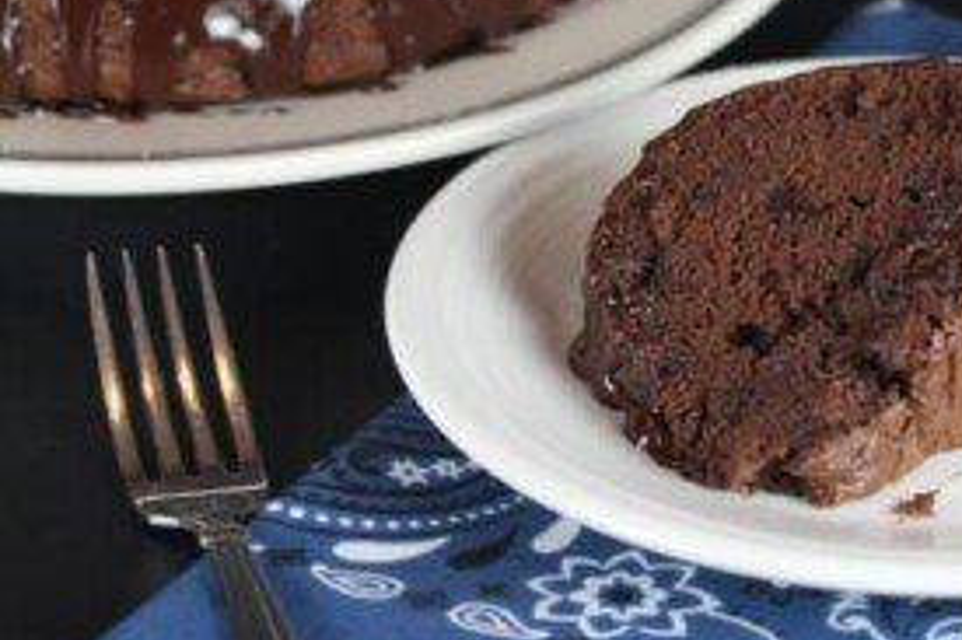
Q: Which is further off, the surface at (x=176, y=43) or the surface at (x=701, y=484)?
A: surface at (x=176, y=43)
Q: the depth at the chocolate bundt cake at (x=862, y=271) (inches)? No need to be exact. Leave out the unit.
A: 40
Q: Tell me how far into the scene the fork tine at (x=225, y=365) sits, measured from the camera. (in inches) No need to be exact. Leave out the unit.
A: 41
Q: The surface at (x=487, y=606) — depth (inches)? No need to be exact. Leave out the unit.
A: 38
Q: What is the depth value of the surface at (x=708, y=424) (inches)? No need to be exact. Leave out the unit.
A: 39
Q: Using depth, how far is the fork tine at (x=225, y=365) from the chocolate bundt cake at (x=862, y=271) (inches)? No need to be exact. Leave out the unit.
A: 5
